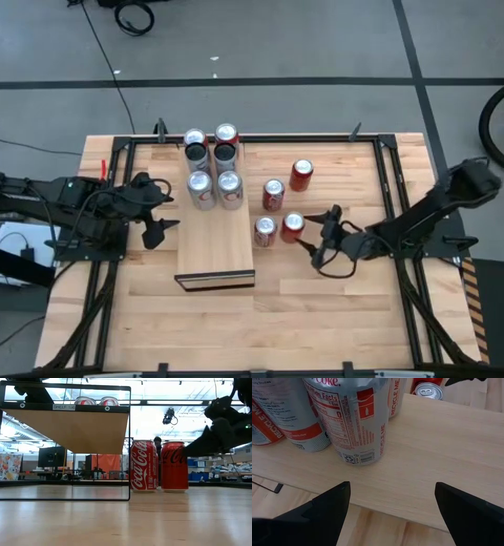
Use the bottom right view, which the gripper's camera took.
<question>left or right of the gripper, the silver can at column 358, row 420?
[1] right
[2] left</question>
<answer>[2]</answer>
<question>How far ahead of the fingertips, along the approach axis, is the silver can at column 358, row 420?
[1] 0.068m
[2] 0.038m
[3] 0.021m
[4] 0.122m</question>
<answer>[3]</answer>
